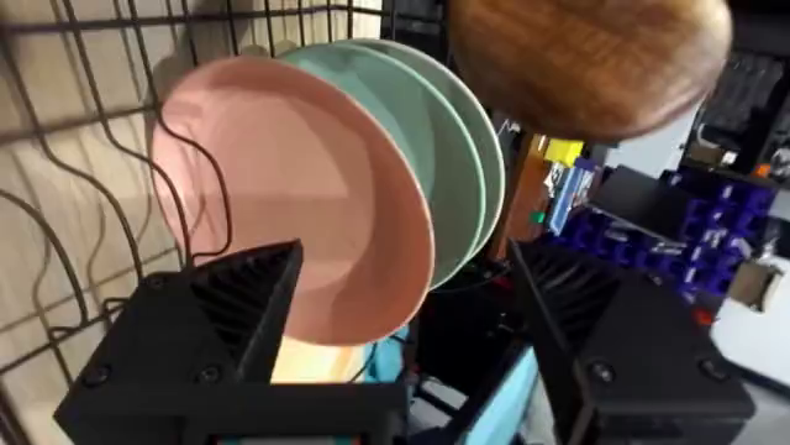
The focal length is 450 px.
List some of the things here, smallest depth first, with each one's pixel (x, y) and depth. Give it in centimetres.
brown wooden bowl: [602, 71], 11.1 cm
black wire dish rack: [85, 85], 22.7 cm
pink plate: [298, 157], 25.1 cm
green plate: [474, 116], 26.2 cm
green plate: [438, 147], 27.1 cm
yellow box: [565, 152], 142.4 cm

